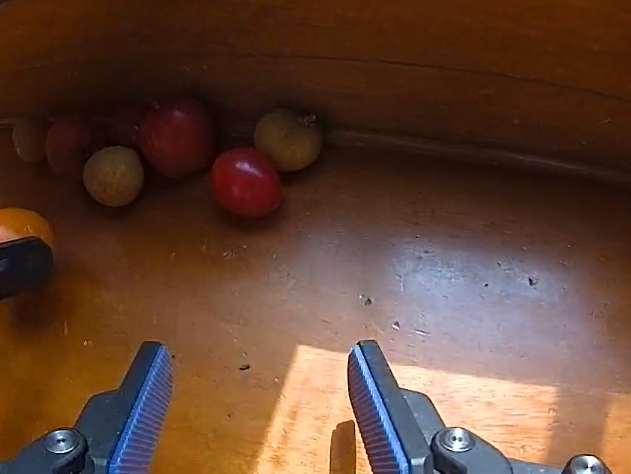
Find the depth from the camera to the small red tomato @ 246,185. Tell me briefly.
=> Roughly 16.4 centimetres.
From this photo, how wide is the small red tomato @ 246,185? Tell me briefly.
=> Roughly 2.4 centimetres.
